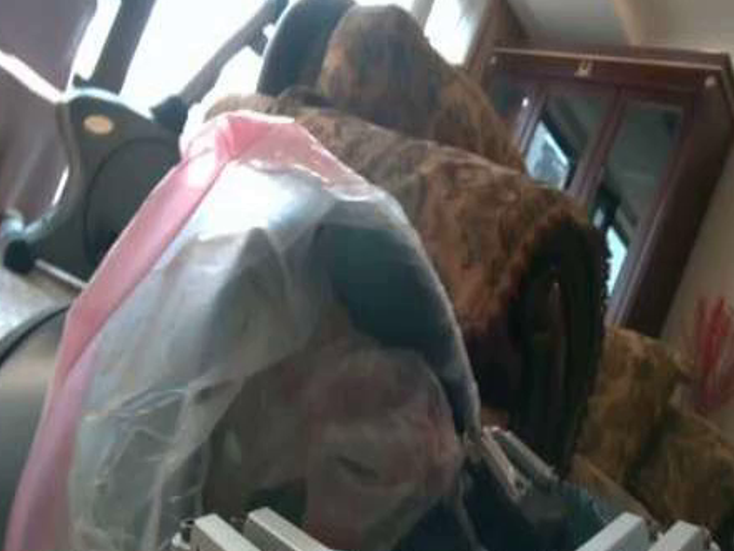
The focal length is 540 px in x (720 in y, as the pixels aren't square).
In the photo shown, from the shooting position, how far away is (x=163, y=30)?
2901 millimetres

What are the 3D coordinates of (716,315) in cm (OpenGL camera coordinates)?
(168.7, -14.3, -247.6)

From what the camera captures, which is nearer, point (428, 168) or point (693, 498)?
point (428, 168)

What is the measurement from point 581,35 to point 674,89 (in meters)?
0.87

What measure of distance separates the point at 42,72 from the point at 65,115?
71.2cm

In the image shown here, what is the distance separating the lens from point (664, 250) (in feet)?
8.36

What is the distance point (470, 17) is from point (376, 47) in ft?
9.00

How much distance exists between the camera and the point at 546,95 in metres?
3.38

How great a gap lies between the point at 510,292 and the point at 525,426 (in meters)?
0.17

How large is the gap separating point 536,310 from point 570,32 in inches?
130.53

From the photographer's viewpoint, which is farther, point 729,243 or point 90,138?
point 729,243

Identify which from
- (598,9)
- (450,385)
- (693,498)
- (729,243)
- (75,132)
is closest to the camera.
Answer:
(450,385)

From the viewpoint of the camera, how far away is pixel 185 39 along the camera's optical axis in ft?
9.68

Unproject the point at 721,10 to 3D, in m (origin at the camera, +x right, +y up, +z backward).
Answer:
(1.917, 1.074, -2.834)

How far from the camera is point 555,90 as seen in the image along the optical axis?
10.913ft

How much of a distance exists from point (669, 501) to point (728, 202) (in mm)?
2013

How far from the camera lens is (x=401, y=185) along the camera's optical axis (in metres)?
0.68

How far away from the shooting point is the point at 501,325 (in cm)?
56.3

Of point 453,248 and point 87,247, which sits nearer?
point 453,248

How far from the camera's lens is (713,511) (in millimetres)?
1117

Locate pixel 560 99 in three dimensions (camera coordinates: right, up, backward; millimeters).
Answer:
(1187, 809, -3281)

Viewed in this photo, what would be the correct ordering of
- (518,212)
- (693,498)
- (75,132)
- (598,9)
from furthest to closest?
(598,9) > (75,132) > (693,498) > (518,212)

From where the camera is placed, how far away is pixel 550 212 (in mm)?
589
